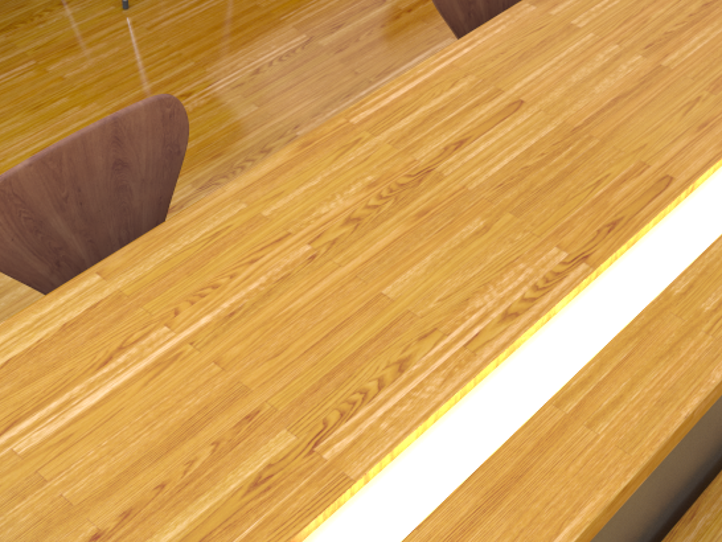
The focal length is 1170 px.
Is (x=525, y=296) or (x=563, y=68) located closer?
(x=525, y=296)

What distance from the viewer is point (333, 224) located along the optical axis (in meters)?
1.72

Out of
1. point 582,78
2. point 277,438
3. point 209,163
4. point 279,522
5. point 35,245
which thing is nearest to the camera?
point 279,522

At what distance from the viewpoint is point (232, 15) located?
3.25 metres

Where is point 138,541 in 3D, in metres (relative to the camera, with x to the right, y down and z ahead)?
(-0.25, 0.30, 1.33)

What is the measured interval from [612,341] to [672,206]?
0.32m

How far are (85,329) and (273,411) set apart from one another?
29 centimetres

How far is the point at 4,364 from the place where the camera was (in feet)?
5.00

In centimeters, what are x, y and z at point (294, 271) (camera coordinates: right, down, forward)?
(-9, 0, 164)

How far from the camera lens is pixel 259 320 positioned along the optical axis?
1.58 meters

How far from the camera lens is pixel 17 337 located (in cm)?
155

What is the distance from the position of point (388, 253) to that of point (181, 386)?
361 mm

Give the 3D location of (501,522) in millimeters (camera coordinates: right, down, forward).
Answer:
(162, 289, 1345)

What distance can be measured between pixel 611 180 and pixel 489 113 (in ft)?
0.81

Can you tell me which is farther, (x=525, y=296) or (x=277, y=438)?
(x=525, y=296)

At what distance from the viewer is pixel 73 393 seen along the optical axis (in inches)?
58.5

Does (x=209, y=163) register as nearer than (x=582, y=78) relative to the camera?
No

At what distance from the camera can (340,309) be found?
1.59 metres

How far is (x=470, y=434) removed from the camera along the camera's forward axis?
1.46 metres

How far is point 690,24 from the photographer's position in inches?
83.1

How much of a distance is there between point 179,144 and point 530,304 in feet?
2.06

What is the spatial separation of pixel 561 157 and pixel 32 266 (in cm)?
82

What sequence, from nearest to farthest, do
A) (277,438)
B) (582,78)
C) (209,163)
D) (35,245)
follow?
(277,438), (35,245), (582,78), (209,163)
